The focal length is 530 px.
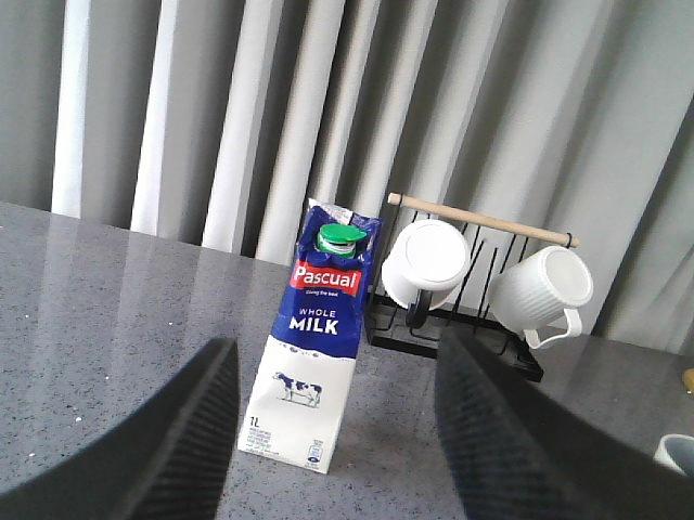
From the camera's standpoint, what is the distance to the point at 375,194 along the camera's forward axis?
0.81 meters

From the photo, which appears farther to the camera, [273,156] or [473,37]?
[273,156]

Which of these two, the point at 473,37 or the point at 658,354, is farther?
the point at 658,354

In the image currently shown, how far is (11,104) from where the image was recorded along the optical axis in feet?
2.48

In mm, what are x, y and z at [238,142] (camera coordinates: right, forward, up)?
(-157, 765, 135)

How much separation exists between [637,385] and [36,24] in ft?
3.17

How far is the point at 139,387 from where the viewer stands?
18.55 inches

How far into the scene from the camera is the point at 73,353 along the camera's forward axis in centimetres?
49.3

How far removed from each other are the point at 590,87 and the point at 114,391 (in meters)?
0.73

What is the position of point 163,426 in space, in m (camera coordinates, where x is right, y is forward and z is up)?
(-0.027, 0.079, -0.028)

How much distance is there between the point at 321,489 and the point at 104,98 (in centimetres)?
60.3

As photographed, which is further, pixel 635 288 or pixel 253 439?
pixel 635 288

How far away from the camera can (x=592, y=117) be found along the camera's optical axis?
0.80 meters

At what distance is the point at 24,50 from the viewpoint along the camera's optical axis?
746mm

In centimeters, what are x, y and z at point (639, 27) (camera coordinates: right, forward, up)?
(41.1, 75.4, 29.4)

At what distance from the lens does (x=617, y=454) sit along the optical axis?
71mm

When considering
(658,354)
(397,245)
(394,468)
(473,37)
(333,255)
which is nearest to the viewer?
(333,255)

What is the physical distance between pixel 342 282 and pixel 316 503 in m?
0.17

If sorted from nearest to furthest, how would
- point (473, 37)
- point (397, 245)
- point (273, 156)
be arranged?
point (397, 245) → point (473, 37) → point (273, 156)

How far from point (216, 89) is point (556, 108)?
1.600ft

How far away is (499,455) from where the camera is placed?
0.273 feet

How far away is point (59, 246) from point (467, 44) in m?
0.61

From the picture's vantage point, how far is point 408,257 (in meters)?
0.60
